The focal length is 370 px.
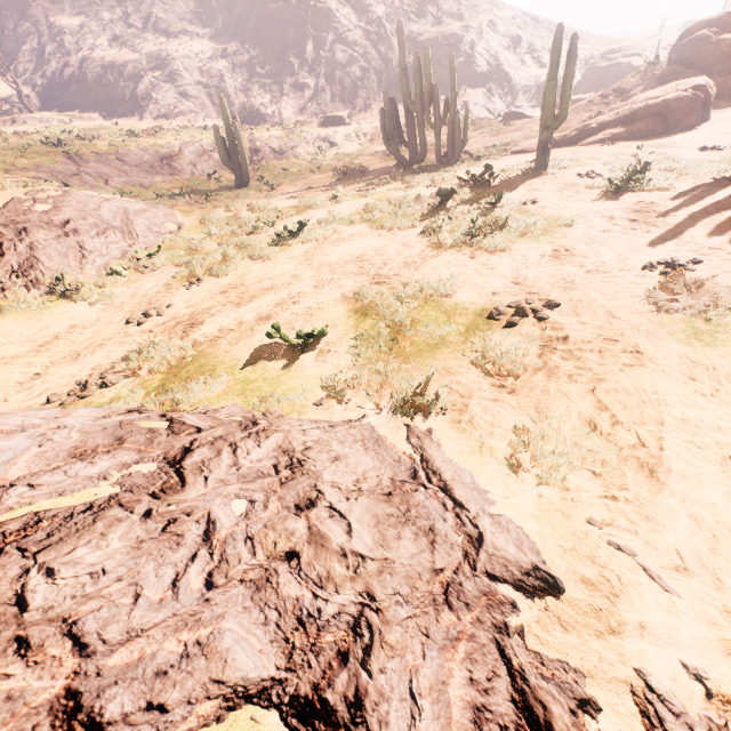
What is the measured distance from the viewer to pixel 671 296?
12.8 feet

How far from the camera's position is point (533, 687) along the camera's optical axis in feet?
3.86

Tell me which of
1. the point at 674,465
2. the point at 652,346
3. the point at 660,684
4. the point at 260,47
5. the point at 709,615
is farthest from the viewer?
the point at 260,47

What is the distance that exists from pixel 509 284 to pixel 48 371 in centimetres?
683

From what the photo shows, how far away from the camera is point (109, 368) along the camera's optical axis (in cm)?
511

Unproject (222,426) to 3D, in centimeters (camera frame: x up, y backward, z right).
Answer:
(-35, -207, -81)

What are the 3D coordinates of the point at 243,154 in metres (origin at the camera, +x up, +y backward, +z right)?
(10.86, -18.84, -6.27)

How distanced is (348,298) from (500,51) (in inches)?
2021

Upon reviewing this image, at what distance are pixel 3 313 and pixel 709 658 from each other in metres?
11.1

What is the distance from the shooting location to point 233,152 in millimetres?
19078

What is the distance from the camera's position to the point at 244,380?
4.21 meters

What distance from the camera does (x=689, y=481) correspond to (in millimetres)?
2359

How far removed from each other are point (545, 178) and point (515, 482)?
11.7 metres

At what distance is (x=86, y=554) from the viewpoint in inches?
42.2

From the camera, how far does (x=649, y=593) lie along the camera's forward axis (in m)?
1.72

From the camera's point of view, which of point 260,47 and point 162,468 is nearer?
point 162,468

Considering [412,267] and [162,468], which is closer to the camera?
[162,468]

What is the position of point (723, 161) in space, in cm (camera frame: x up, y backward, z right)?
(502, -899, 881)

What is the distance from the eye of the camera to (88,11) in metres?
51.2

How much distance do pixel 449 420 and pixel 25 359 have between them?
6.72 meters

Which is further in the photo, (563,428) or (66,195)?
(66,195)

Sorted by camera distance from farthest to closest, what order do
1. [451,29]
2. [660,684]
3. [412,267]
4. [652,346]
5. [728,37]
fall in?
[451,29] → [728,37] → [412,267] → [652,346] → [660,684]

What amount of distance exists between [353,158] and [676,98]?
58.0 feet
